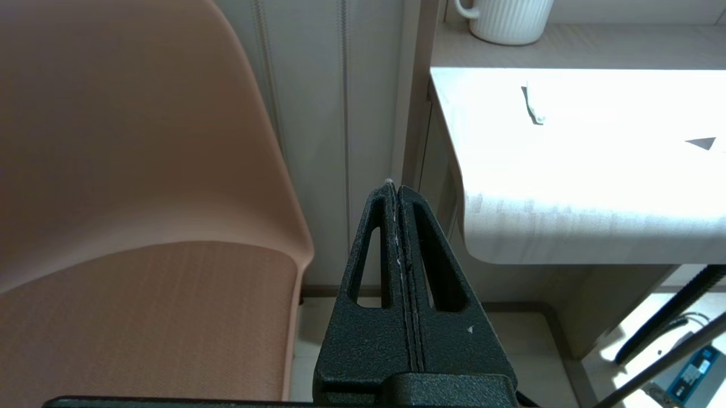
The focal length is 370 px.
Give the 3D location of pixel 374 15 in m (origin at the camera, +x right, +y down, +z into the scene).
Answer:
(0.015, -0.282, 0.534)

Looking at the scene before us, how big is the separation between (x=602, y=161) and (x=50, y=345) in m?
0.694

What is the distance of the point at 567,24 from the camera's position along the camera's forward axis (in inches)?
18.54

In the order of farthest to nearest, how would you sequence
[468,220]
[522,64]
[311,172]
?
[311,172], [522,64], [468,220]

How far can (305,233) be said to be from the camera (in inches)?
22.98

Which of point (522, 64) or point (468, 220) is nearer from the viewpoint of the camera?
point (468, 220)

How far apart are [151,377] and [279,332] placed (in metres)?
0.170

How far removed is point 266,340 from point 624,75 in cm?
51.5

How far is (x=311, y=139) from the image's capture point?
683 mm

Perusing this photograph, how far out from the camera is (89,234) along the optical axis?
60.0 centimetres

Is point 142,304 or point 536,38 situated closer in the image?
point 536,38

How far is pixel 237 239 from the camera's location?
0.626 metres

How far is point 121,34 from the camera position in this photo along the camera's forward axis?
0.477m

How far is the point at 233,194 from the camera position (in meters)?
0.593

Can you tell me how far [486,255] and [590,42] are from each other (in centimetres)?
33.0

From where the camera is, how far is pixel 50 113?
49.9 centimetres

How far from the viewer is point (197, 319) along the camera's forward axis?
51.3 centimetres

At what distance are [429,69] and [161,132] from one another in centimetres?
40.6

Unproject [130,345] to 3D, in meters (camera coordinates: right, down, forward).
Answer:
(-0.318, 0.187, 0.497)

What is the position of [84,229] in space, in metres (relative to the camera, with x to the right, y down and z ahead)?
(-0.456, 0.034, 0.594)

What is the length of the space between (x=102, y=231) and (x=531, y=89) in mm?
666

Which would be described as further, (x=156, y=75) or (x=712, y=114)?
(x=156, y=75)

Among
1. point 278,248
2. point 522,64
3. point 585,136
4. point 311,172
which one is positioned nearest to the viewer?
point 585,136
